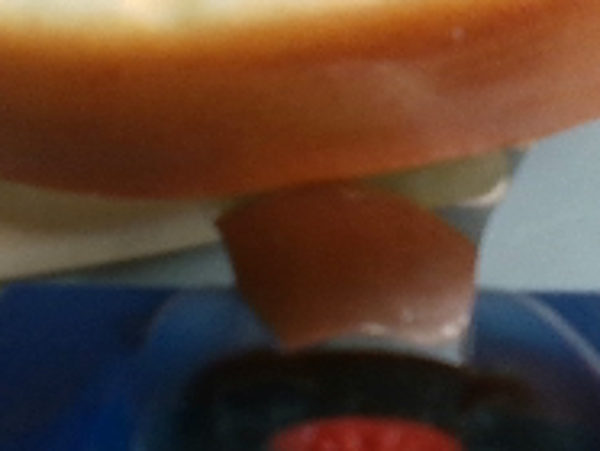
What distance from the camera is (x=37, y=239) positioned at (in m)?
0.101

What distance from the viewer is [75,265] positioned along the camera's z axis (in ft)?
0.338

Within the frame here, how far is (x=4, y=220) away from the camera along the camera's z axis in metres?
0.101

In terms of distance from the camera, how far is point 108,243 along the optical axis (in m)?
0.103

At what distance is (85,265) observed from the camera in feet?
0.340

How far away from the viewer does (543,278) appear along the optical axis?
118 mm
